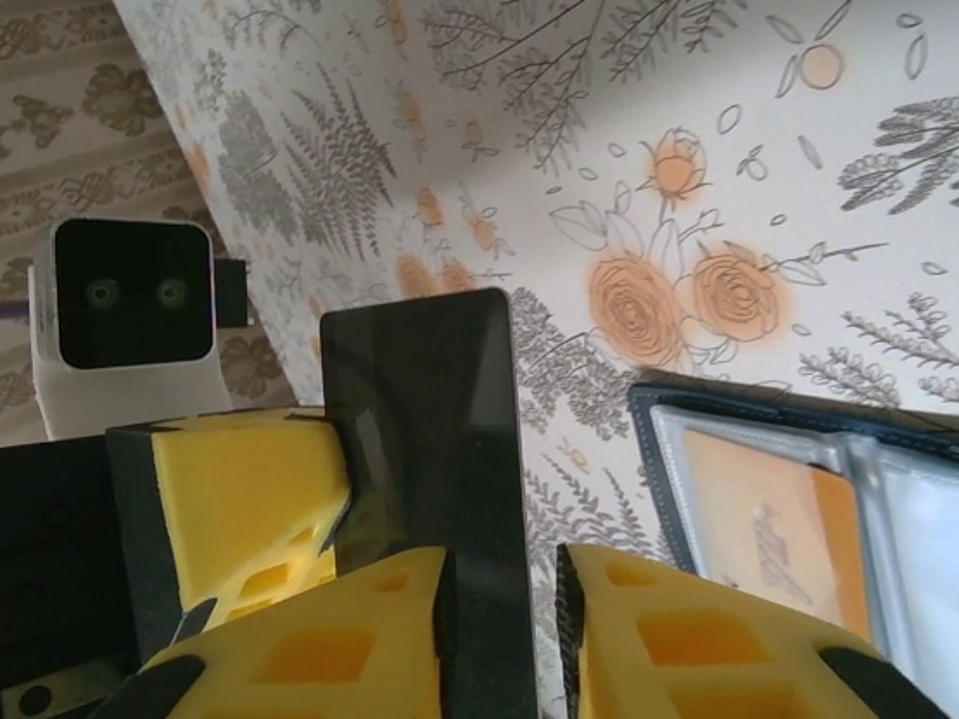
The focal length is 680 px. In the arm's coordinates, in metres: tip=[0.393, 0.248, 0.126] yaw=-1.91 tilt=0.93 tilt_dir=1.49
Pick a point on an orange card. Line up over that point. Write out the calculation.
Orange card: at (776, 517)
Where the gripper would land: (903, 285)
Error right in the picture ≈ -0.005 m
Error up in the picture ≈ -0.079 m
Picture right, in the arm's axes = (cos(yaw), sin(yaw)) = (cos(-1.91), sin(-1.91)) = (-0.333, -0.943)
Picture up, in the arm's axes = (-sin(yaw), cos(yaw)) = (0.943, -0.333)
Move = error right × picture right + error up × picture up = -0.005 × (-0.333, -0.943) + (-0.079) × (0.943, -0.333) = (-0.073, 0.031) m
Goal = tip + move = (0.393, 0.248) + (-0.073, 0.031) = (0.320, 0.279) m
Length of the move = √((-0.073)² + 0.031²) = 0.079 m
Lined up already (within 0.02 m)? 0.079 ≥ 0.02, so no
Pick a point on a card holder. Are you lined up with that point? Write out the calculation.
Card holder: at (940, 585)
Where the gripper would land: (903, 285)
Error right in the picture ≈ 0.036 m
Error up in the picture ≈ -0.066 m
Picture right, in the arm's axes = (cos(yaw), sin(yaw)) = (cos(-1.91), sin(-1.91)) = (-0.333, -0.943)
Picture up, in the arm's axes = (-sin(yaw), cos(yaw)) = (0.943, -0.333)
Move = error right × picture right + error up × picture up = 0.036 × (-0.333, -0.943) + (-0.066) × (0.943, -0.333) = (-0.074, -0.012) m
Goal = tip + move = (0.393, 0.248) + (-0.074, -0.012) = (0.319, 0.236) m
Length of the move = √((-0.074)² + (-0.012)²) = 0.075 m
Lined up (within 0.02 m)? 0.075 ≥ 0.02, so no
